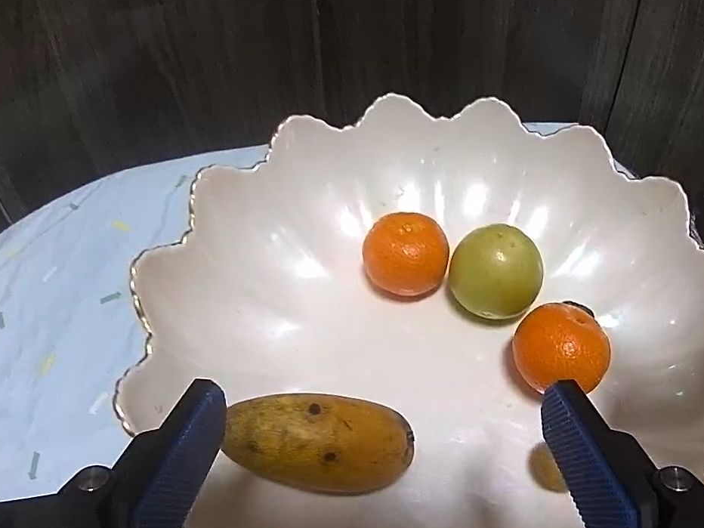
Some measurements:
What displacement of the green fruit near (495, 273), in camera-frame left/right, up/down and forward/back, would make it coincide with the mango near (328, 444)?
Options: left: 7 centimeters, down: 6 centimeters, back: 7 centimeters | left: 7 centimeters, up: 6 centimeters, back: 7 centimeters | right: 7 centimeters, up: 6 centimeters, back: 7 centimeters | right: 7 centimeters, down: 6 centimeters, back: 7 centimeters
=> left: 7 centimeters, down: 6 centimeters, back: 7 centimeters
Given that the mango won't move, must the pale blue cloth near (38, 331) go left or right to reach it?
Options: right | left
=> right
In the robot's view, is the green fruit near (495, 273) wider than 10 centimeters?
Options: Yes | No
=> No
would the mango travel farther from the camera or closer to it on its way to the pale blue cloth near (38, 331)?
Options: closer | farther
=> farther
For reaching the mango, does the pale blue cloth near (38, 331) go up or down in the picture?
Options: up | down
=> down
